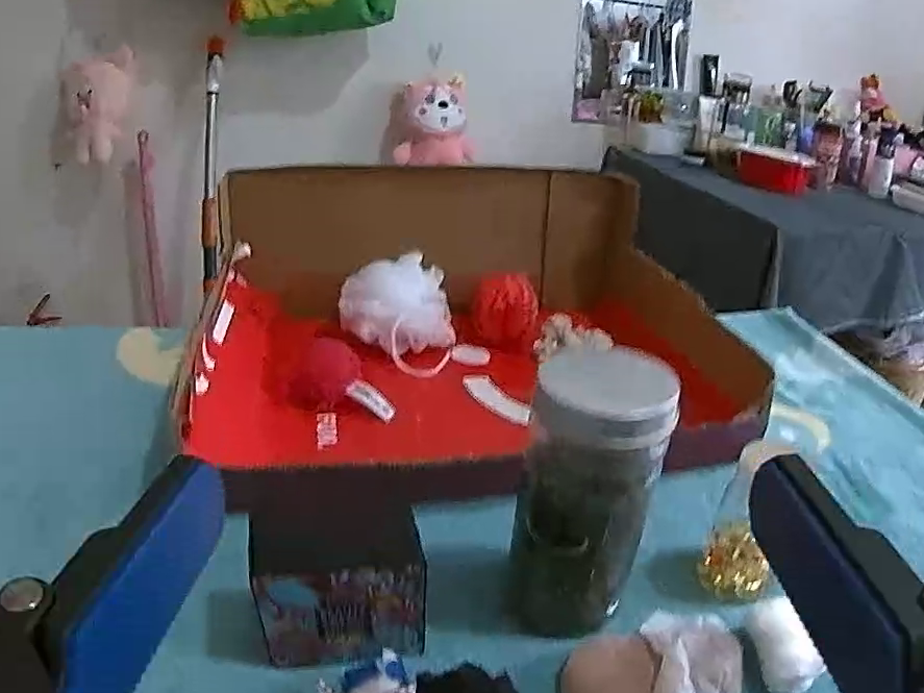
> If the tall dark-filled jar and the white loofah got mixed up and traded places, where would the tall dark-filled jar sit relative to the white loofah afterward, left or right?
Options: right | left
left
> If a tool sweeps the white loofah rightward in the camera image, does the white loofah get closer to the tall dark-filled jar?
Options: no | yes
yes
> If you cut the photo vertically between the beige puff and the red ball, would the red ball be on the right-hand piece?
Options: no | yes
no
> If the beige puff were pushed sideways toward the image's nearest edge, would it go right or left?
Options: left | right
right
